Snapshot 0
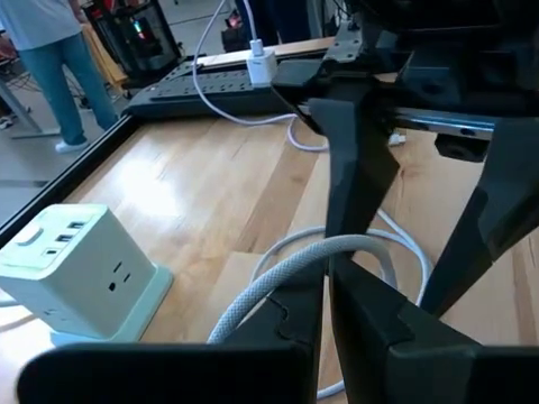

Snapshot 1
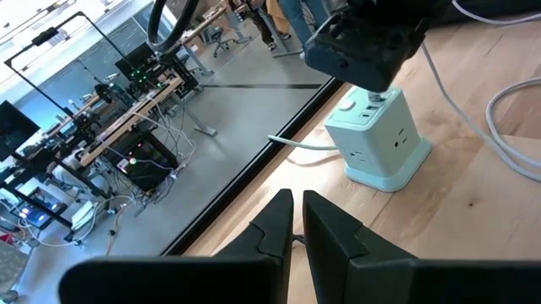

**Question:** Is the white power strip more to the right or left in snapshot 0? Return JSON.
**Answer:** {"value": "left"}

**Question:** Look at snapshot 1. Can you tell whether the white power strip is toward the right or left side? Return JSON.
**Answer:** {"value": "right"}

